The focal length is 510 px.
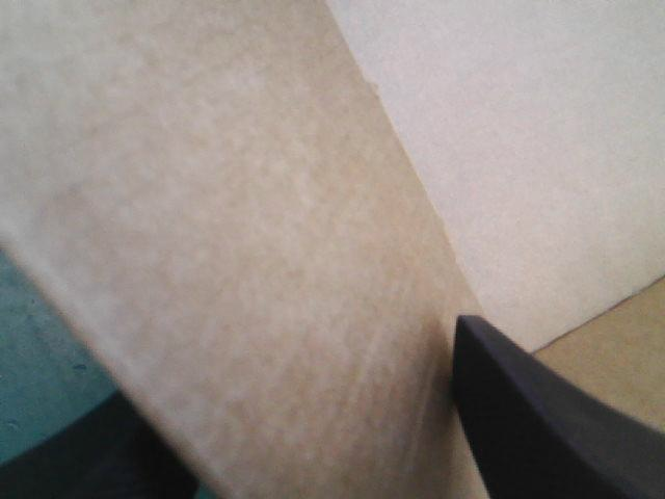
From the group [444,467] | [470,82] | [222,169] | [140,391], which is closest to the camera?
[140,391]

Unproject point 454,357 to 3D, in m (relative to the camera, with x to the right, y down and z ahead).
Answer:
(0.029, 0.030, 0.117)

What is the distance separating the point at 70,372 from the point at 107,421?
8.3 centimetres

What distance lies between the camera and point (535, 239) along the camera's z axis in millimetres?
173

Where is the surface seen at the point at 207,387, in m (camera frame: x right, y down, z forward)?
(-0.015, 0.020, 0.063)

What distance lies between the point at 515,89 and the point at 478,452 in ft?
0.34

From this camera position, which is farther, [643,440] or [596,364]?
[596,364]

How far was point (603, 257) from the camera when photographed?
0.588ft

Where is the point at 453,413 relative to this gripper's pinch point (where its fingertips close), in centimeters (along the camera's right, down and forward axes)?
(2.8, 1.2, 0.0)

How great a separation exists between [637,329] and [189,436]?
169 millimetres

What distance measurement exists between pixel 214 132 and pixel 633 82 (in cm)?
14.3

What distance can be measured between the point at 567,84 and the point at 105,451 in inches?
6.11

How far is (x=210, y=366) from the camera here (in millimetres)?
64

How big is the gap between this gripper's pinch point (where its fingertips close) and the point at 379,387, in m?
0.03

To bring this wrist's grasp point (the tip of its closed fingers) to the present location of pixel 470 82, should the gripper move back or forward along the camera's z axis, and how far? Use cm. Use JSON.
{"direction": "forward", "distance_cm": 3.3}

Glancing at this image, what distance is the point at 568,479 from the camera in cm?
6.7

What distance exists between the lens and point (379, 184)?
0.13 metres

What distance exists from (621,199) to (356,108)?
3.99 inches

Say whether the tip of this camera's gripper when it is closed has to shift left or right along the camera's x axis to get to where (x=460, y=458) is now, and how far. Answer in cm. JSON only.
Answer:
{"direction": "right", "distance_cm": 2.8}

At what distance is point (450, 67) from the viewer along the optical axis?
0.495 feet

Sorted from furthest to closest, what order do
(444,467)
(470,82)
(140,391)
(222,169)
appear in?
(470,82)
(444,467)
(222,169)
(140,391)

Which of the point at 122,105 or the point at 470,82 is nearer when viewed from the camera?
the point at 122,105

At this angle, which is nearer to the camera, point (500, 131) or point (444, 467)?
point (444, 467)

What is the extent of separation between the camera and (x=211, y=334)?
66mm

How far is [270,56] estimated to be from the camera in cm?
10.2

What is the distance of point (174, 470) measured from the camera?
90 millimetres

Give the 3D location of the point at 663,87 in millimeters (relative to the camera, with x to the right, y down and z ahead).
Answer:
(105, -43, 163)
